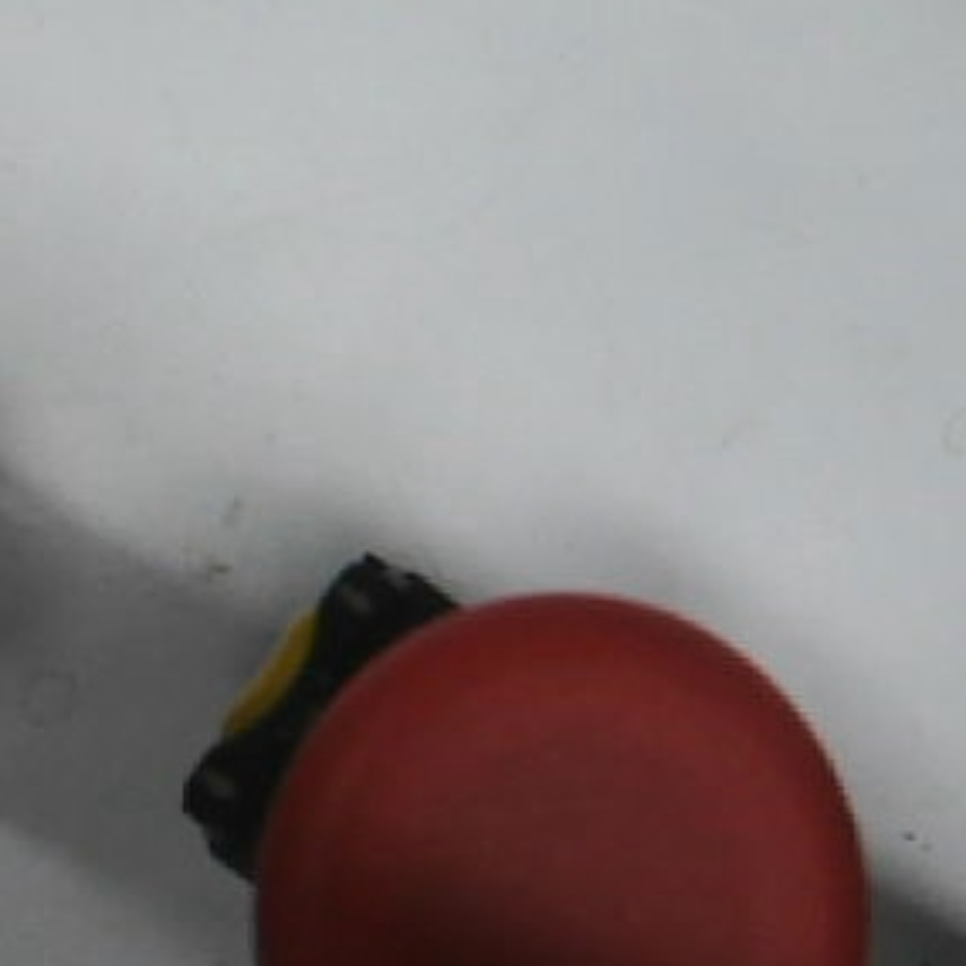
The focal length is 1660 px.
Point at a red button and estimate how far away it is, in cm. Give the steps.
Location: (564, 903)
Edges: (259, 921), (866, 921)
Span in the image = 866 - 259 = 607 px
Actual span ≈ 3.8 cm
Distance from the camera = focal length * actual span / span in the image = 1660 * 3.8 / 607 = 10.4 cm
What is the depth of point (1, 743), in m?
0.169
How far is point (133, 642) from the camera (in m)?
0.173
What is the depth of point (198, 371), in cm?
17.7
